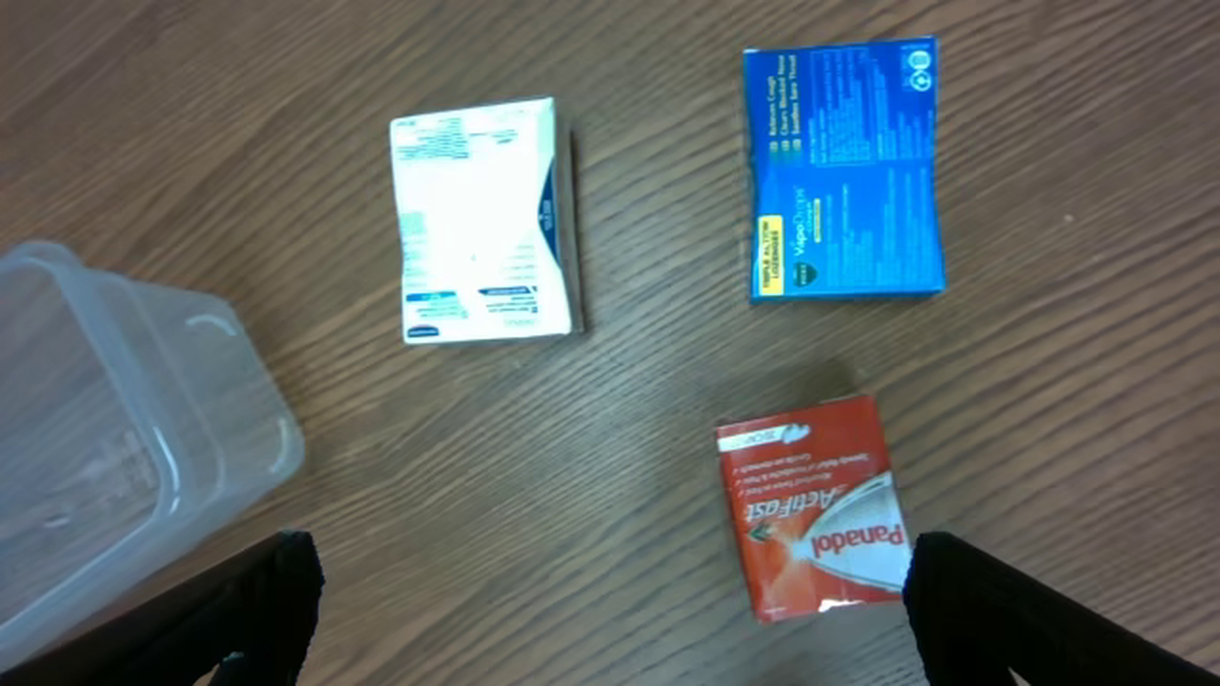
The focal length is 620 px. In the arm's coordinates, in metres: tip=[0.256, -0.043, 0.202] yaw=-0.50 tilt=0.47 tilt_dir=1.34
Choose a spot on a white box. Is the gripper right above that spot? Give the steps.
White box: at (481, 221)
Where the gripper would land: (663, 418)
Error right in the picture ≈ -0.083 m
Error up in the picture ≈ 0.092 m
Picture right, in the arm's axes = (cos(yaw), sin(yaw)) = (cos(-0.50), sin(-0.50)) = (0.878, -0.479)
Picture up, in the arm's axes = (-sin(yaw), cos(yaw)) = (0.479, 0.878)
Move = error right × picture right + error up × picture up = -0.083 × (0.878, -0.479) + 0.092 × (0.479, 0.878) = (-0.029, 0.121) m
New position = tip + move = (0.256, -0.043) + (-0.029, 0.121) = (0.227, 0.078) m
Distance to move = √((-0.029)² + 0.121²) = 0.124 m
Lined up (within 0.02 m)? 0.124 ≥ 0.02, so no
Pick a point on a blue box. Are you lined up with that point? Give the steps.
Blue box: at (845, 168)
Where the gripper would land: (663, 418)
Error right in the picture ≈ 0.080 m
Error up in the picture ≈ 0.113 m
Picture right, in the arm's axes = (cos(yaw), sin(yaw)) = (cos(-0.50), sin(-0.50)) = (0.878, -0.479)
Picture up, in the arm's axes = (-sin(yaw), cos(yaw)) = (0.479, 0.878)
Move = error right × picture right + error up × picture up = 0.080 × (0.878, -0.479) + 0.113 × (0.479, 0.878) = (0.124, 0.061) m
New position = tip + move = (0.256, -0.043) + (0.124, 0.061) = (0.380, 0.018) m
Distance to move = √(0.124² + 0.061²) = 0.138 m
Lined up (within 0.02 m)? 0.138 ≥ 0.02, so no
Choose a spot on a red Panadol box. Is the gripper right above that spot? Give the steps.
Red Panadol box: at (820, 505)
Where the gripper would land: (663, 418)
Error right in the picture ≈ 0.069 m
Error up in the picture ≈ -0.033 m
Picture right, in the arm's axes = (cos(yaw), sin(yaw)) = (cos(-0.50), sin(-0.50)) = (0.878, -0.479)
Picture up, in the arm's axes = (-sin(yaw), cos(yaw)) = (0.479, 0.878)
Move = error right × picture right + error up × picture up = 0.069 × (0.878, -0.479) + (-0.033) × (0.479, 0.878) = (0.045, -0.062) m
New position = tip + move = (0.256, -0.043) + (0.045, -0.062) = (0.301, -0.105) m
Distance to move = √(0.045² + (-0.062)²) = 0.077 m
Lined up (within 0.02 m)? 0.077 ≥ 0.02, so no
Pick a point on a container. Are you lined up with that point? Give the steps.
Container: at (115, 439)
Where the gripper would land: (663, 418)
Error right in the picture ≈ -0.317 m
Error up in the picture ≈ -0.020 m
Picture right, in the arm's axes = (cos(yaw), sin(yaw)) = (cos(-0.50), sin(-0.50)) = (0.878, -0.479)
Picture up, in the arm's axes = (-sin(yaw), cos(yaw)) = (0.479, 0.878)
Move = error right × picture right + error up × picture up = -0.317 × (0.878, -0.479) + (-0.020) × (0.479, 0.878) = (-0.288, 0.134) m
New position = tip + move = (0.256, -0.043) + (-0.288, 0.134) = (-0.032, 0.091) m
Distance to move = √((-0.288)² + 0.134²) = 0.318 m
Lined up (within 0.02 m)? 0.318 ≥ 0.02, so no
